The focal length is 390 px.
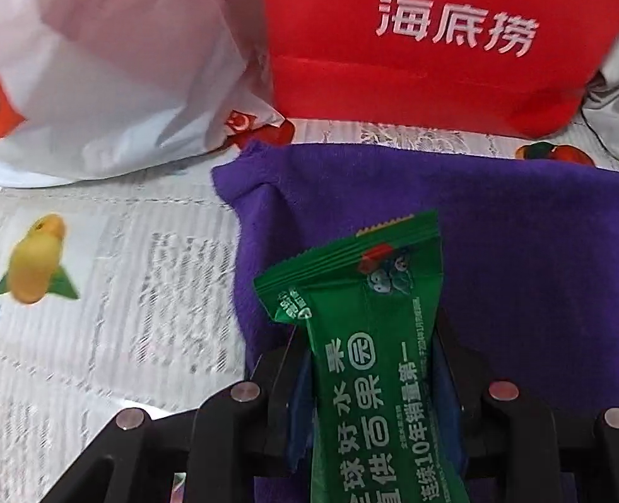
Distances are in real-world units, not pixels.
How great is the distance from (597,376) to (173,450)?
218 mm

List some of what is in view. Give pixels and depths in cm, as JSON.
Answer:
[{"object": "purple cloth", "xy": [537, 287], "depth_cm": 20.0}, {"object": "green packet", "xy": [386, 408], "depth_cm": 9.8}]

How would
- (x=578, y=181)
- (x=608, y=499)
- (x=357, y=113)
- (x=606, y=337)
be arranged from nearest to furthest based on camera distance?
(x=608, y=499), (x=606, y=337), (x=578, y=181), (x=357, y=113)

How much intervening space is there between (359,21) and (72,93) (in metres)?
0.161

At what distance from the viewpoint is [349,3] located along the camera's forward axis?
0.182m

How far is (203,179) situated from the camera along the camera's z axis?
24.3cm

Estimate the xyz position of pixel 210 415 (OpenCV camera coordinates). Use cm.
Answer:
(-2.2, 3.5, 7.7)

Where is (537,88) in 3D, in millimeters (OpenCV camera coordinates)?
(151, -109, 210)

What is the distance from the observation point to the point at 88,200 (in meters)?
0.237

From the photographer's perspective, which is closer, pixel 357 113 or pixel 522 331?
pixel 522 331

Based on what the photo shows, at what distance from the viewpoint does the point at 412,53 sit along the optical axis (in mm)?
206

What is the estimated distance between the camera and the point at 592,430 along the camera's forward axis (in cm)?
6.1

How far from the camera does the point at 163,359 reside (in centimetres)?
19.1

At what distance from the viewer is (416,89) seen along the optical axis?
0.230 metres

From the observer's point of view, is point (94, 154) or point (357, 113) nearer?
point (94, 154)

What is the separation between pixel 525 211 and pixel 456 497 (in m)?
0.190

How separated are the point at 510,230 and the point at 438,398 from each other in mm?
162

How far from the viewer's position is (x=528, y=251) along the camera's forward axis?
0.210 m
